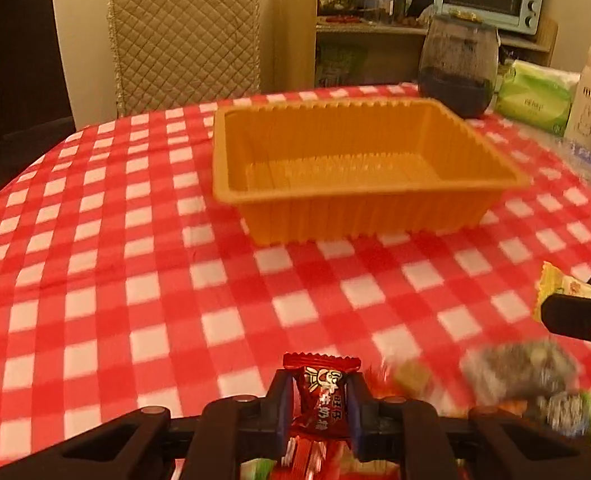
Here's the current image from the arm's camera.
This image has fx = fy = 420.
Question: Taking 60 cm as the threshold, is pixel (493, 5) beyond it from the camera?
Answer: Yes.

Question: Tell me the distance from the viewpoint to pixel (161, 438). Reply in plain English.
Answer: I'd say 8.4 cm.

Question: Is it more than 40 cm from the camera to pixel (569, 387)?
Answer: No.

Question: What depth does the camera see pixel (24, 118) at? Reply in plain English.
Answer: Around 256.2 cm.

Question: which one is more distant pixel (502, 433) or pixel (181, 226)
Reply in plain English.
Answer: My answer is pixel (181, 226).

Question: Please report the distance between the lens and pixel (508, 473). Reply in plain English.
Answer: Close to 6.0 cm.

